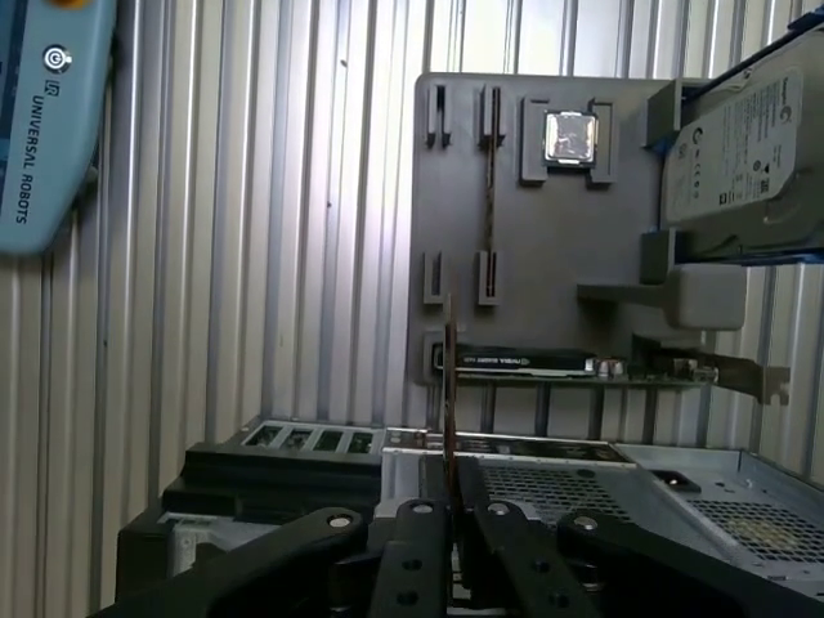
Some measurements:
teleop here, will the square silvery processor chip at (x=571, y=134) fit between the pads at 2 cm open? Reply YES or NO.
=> NO
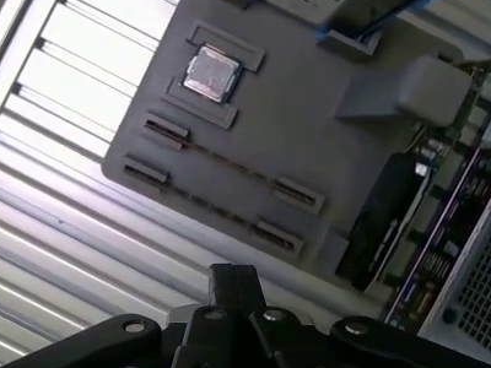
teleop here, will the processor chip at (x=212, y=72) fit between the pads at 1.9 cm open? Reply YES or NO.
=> NO
